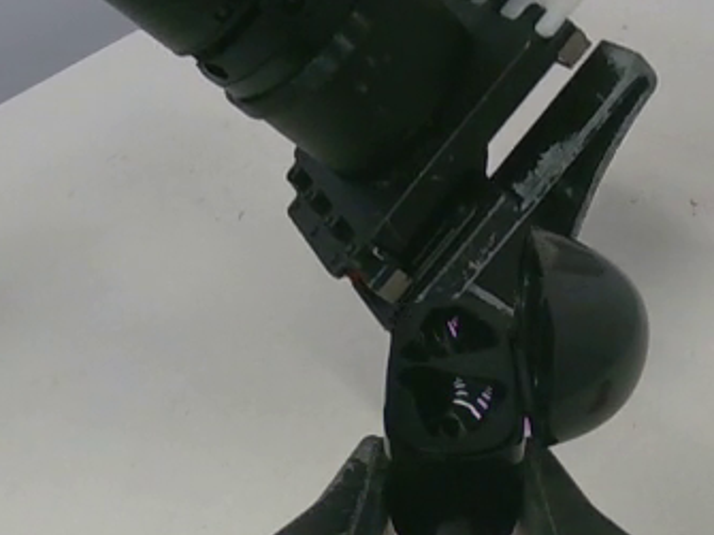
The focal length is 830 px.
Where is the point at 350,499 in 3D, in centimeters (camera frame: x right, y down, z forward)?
(-0.1, 3.1, 11.0)

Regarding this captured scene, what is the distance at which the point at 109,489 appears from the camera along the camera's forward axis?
1.133 feet

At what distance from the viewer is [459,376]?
0.123m

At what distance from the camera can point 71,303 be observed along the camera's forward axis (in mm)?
448

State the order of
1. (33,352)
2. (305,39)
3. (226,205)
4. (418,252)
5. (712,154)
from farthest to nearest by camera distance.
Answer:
(226,205) → (33,352) → (712,154) → (418,252) → (305,39)

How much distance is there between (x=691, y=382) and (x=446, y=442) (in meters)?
0.221

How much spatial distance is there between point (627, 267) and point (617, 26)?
8.55 inches

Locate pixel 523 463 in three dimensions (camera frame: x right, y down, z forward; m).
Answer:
(0.026, 0.030, 0.125)

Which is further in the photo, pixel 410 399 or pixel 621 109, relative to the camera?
pixel 621 109

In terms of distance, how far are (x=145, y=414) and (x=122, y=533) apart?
0.060 metres

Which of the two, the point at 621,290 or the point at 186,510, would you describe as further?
the point at 186,510

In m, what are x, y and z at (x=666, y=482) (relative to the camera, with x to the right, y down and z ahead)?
(0.107, 0.074, 0.272)

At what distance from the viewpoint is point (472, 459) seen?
0.109 meters

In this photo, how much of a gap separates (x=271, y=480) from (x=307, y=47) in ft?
0.589

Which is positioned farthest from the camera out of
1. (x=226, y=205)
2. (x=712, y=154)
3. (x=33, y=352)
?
(x=226, y=205)

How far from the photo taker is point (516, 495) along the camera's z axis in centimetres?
11.4

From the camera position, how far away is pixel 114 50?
0.681 metres

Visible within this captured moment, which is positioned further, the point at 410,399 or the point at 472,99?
the point at 472,99

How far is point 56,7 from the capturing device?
74.0 cm

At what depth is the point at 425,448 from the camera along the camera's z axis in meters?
0.112

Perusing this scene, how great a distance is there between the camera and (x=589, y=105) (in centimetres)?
22.4

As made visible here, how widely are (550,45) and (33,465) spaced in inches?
11.01

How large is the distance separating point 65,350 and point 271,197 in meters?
0.133
